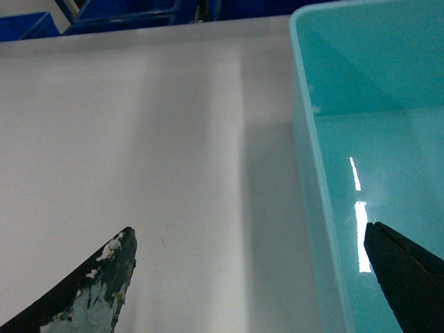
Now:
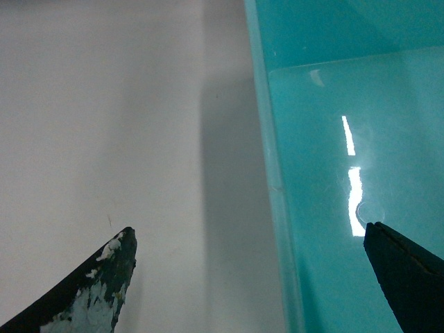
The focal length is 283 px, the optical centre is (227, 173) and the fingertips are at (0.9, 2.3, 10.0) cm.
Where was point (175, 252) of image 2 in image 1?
[220, 271]
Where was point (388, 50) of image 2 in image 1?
[395, 109]
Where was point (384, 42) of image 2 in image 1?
[390, 101]
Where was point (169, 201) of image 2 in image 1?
[215, 227]
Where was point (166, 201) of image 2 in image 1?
[211, 226]
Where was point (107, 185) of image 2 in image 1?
[161, 211]
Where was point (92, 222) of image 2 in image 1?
[148, 242]
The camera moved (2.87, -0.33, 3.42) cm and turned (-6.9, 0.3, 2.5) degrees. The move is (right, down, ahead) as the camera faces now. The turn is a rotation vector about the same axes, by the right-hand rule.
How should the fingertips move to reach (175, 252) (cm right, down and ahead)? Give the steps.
In image 1: (220, 271)
Lens distortion: small
Without the rotation = (220, 271) rotated by (6.9, -0.3, -2.5) degrees = (222, 234)
Disparity in x = 222 - 175 = 47 px
Pixels from centre = 222 - 227 = -5 px
Depth = (focal length × move right - pixels from centre × move ahead) / disparity = (283 × 2.87 - (-5) × 3.42) / 47 = (812.21 - (-17.1)) / 47 = 829.31 / 47 = 17.6 cm
Right of the camera = (x - centre x) × depth / focal length = (175 - 227) × 17.6 / 283 = -3.2 cm
Down from the camera = (y - centre y) × depth / focal length = (252 - 173) × 17.6 / 283 = 4.9 cm
From the fingertips = (right, down, depth) - fingertips = (-3.2, 4.9, 17.6) - (0.9, 2.3, 10.0) = (-4.1, 2.6, 7.6) cm
Would closing now pinch that exact spot? no
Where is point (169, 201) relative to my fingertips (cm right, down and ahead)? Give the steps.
In image 1: (215, 227)
Lens distortion: small
Without the rotation = (215, 227) rotated by (6.9, -0.3, -2.5) degrees = (215, 193)
Disparity in x = 215 - 169 = 46 px
Pixels from centre = 215 - 227 = -12 px
Depth = (focal length × move right - pixels from centre × move ahead) / disparity = (283 × 2.87 - (-12) × 3.42) / 46 = (812.21 - (-41.04)) / 46 = 853.25 / 46 = 18.5 cm
Right of the camera = (x - centre x) × depth / focal length = (169 - 227) × 18.5 / 283 = -3.8 cm
Down from the camera = (y - centre y) × depth / focal length = (201 - 173) × 18.5 / 283 = 1.8 cm
From the fingertips = (right, down, depth) - fingertips = (-3.8, 1.8, 18.5) - (0.9, 2.3, 10.0) = (-4.7, -0.5, 8.5) cm
Would closing now pinch that exact spot? no
